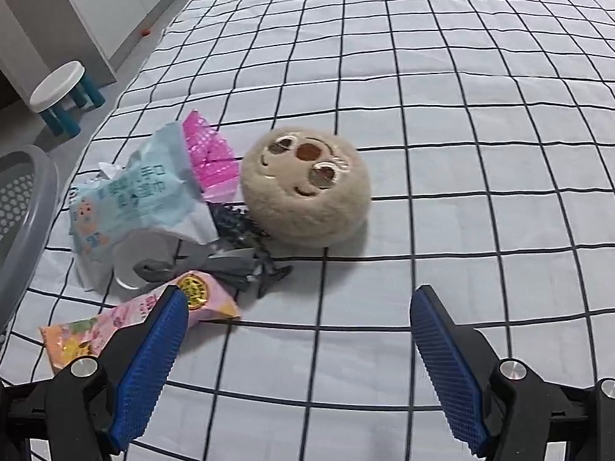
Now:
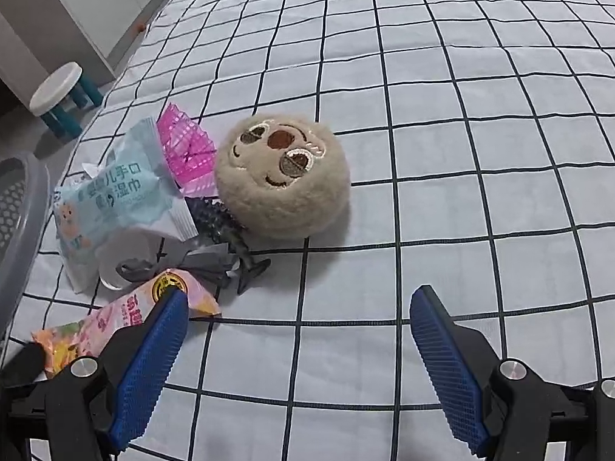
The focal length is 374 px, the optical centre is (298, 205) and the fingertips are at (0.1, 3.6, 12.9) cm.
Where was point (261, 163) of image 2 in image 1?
[290, 173]
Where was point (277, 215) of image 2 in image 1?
[304, 224]
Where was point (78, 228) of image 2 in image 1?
[97, 225]
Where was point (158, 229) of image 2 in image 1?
[179, 231]
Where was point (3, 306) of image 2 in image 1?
[6, 300]
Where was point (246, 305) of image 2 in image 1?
[266, 309]
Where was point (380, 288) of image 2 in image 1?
[396, 297]
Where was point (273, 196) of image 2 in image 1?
[302, 206]
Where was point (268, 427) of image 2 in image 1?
[286, 427]
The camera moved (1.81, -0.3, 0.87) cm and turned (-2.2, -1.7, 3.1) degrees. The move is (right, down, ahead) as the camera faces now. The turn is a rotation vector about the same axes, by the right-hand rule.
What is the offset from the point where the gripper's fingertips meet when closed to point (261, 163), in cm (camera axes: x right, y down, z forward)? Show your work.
In image 1: (290, 173)
Lens distortion: small
Corrected for the turn = (290, 173) rotated by (2.2, 1.7, -3.1) degrees = (299, 159)
Shift in x = 299 - 261 = 38 px
Pixels from centre = 299 - 298 = 1 px
Depth = (focal length * move right - pixels from centre * move ahead) / shift = (374 * 1.81 - 1 * 0.87) / 38 = (676.94 - 0.87) / 38 = 676.07 / 38 = 17.8 cm
Right of the camera = (x - centre x) * depth / focal length = (261 - 298) * 17.8 / 374 = -1.8 cm
Down from the camera = (y - centre y) * depth / focal length = (163 - 205) * 17.8 / 374 = -2.0 cm
Offset = (right, down, depth) - fingertips = (-1.8, -2.0, 17.8) - (0.1, 3.6, 12.9) = (-1.9, -5.6, 4.9) cm
If I closed now, would that point be between the fingertips? no
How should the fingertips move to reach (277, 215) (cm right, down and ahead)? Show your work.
In image 1: (304, 224)
Lens distortion: small
Corrected for the turn = (304, 224) rotated by (2.2, 1.7, -3.1) degrees = (316, 209)
Shift in x = 316 - 277 = 39 px
Pixels from centre = 316 - 298 = 18 px
Depth = (focal length * move right - pixels from centre * move ahead) / shift = (374 * 1.81 - 18 * 0.87) / 39 = (676.94 - 15.66) / 39 = 661.28 / 39 = 17.0 cm
Right of the camera = (x - centre x) * depth / focal length = (277 - 298) * 17.0 / 374 = -1.0 cm
Down from the camera = (y - centre y) * depth / focal length = (215 - 205) * 17.0 / 374 = 0.5 cm
Offset = (right, down, depth) - fingertips = (-1.0, 0.5, 17.0) - (0.1, 3.6, 12.9) = (-1.1, -3.1, 4.1) cm
If I closed now, would that point be between the fingertips? no
